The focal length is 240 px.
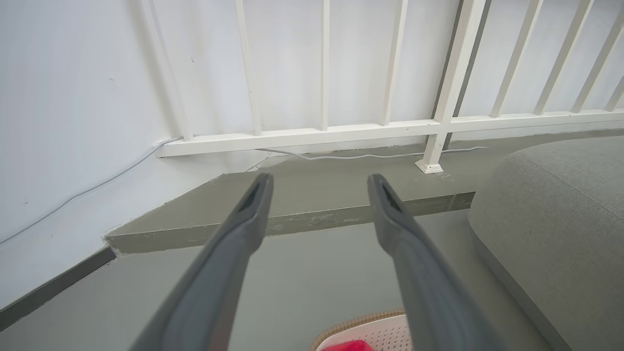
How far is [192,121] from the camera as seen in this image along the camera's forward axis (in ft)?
2.279

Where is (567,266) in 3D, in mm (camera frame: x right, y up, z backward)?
(418, -163, -362)

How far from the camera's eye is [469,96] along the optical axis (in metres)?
0.942

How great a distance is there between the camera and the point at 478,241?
22.32 inches

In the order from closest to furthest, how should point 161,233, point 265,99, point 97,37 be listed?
point 97,37 → point 161,233 → point 265,99

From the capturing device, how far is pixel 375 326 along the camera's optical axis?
38.5 centimetres

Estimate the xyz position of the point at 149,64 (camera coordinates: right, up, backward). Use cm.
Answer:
(-38.7, 24.6, -55.3)

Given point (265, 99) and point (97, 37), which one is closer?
point (97, 37)

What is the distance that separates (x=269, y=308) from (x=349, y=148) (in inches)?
26.41

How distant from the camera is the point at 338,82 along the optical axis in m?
0.882

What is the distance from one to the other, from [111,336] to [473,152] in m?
1.268

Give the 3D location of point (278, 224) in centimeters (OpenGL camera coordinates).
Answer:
(-9.5, -16.3, -68.2)

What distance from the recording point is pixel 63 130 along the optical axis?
0.470m

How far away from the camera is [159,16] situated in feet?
1.751

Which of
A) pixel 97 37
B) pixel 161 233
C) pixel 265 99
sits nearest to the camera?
pixel 97 37

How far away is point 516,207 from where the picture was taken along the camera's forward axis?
0.453m

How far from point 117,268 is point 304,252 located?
1.653 feet

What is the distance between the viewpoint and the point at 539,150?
1.529 feet

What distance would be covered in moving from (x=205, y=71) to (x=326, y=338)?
2.326 feet

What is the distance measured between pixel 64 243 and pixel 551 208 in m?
1.023

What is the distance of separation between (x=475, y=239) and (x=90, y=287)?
976mm

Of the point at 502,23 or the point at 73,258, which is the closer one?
the point at 73,258

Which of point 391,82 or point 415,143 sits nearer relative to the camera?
point 391,82
